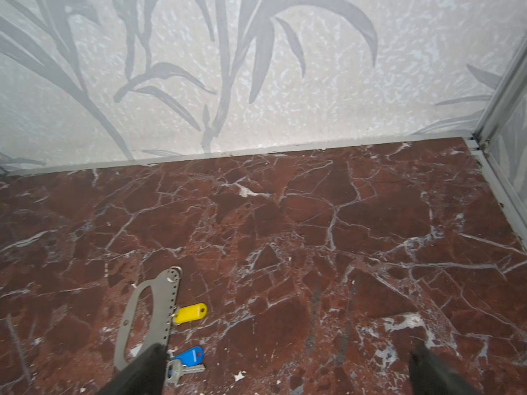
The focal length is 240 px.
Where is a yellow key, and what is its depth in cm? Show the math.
Location: (191, 313)
Edges: (173, 317), (206, 309)
Size in pixels = sqrt((206 - 173)^2 + (317 - 309)^2) = 34 px
Actual size ≈ 5.0 cm
Depth = focal length * actual size / size in pixels = 240 * 5.0 / 34 = 35.3 cm
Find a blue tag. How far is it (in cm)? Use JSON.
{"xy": [191, 357], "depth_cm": 33.2}
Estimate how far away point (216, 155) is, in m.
0.563
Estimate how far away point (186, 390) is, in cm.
31.4
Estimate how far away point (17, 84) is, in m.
0.477
